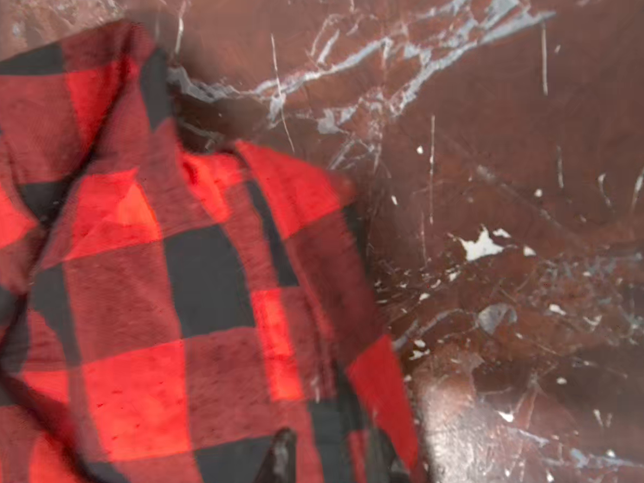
### Please report the left/right offset of the red-and-black check cloth shirt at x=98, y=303 from the gripper. Measure in meters. Number only. Use signs: + is right.
-0.091

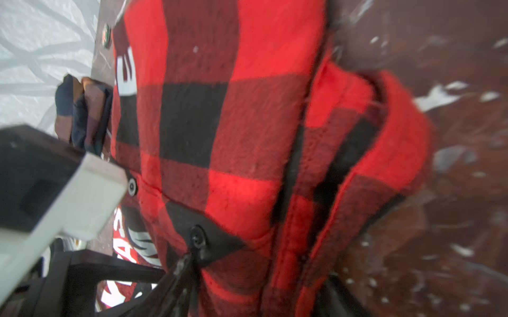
### Please report the left/right offset of the red-and-black check cloth shirt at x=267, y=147 from the gripper. Measure in meters. Number only. Count right as positive.
0.008

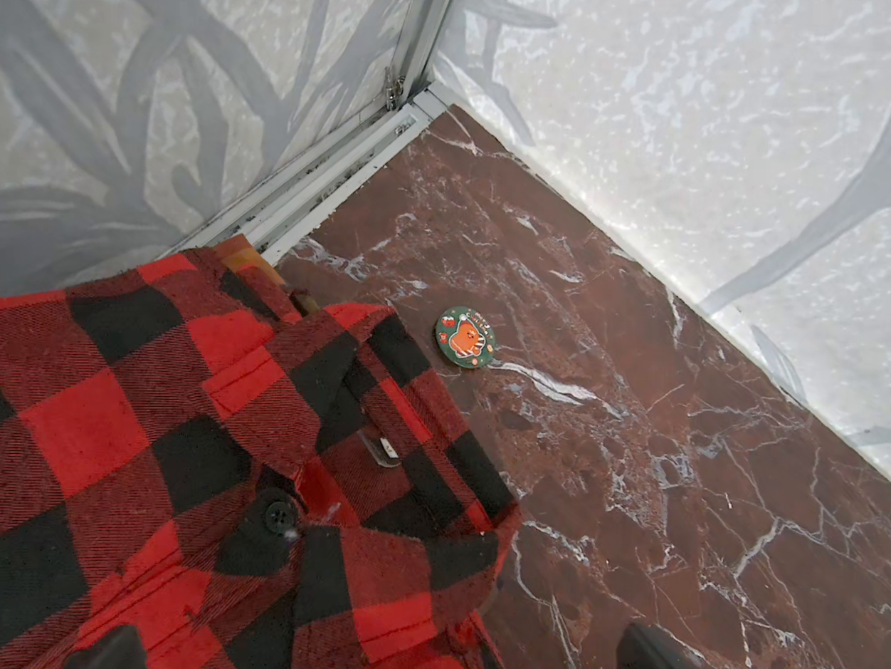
### Please report the left/right offset of the red check shirt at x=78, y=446 from the gripper. Measure in meters. Number only. Use signs: + is right.
-0.125

